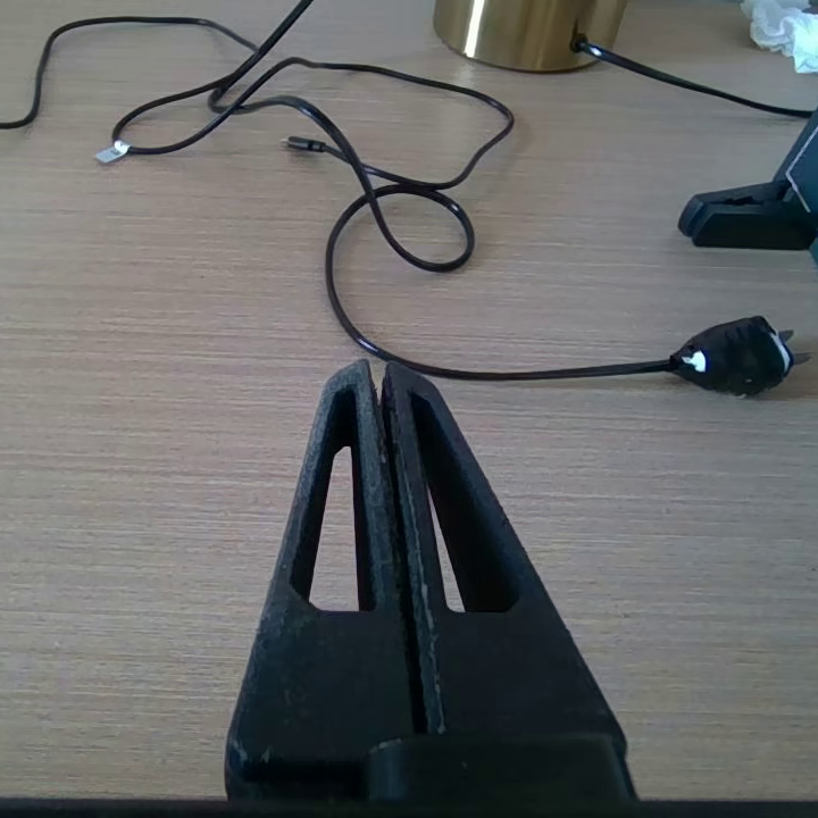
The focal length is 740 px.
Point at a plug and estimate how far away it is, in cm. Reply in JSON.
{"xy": [735, 359], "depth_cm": 29.8}
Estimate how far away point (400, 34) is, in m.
0.48
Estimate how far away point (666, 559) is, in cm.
26.5
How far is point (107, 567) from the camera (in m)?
0.25
